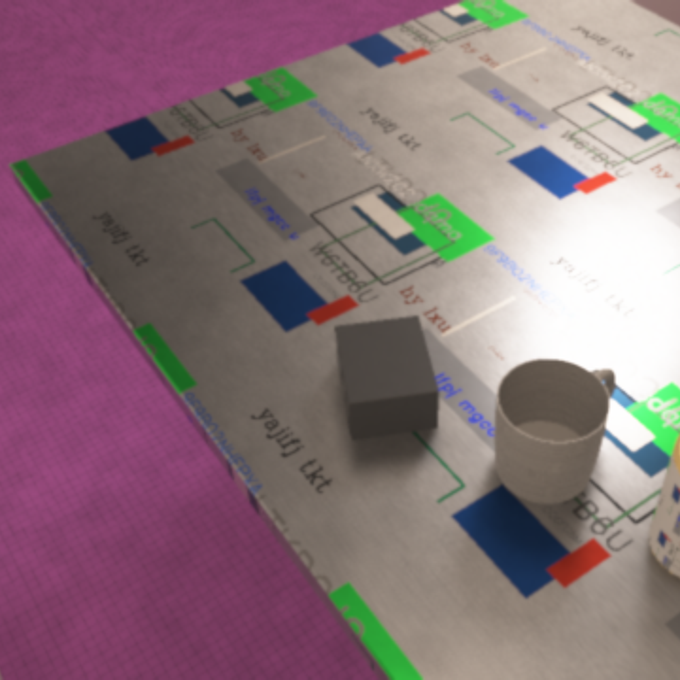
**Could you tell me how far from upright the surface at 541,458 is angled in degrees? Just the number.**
1

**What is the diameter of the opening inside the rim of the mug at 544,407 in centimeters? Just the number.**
8

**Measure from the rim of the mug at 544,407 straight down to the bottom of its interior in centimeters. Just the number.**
7

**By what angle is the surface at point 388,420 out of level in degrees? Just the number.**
90

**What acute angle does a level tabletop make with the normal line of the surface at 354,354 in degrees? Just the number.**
90

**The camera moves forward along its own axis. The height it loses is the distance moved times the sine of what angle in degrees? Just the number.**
45

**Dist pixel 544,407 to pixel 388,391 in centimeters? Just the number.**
13

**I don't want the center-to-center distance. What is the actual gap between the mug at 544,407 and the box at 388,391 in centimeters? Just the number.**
5

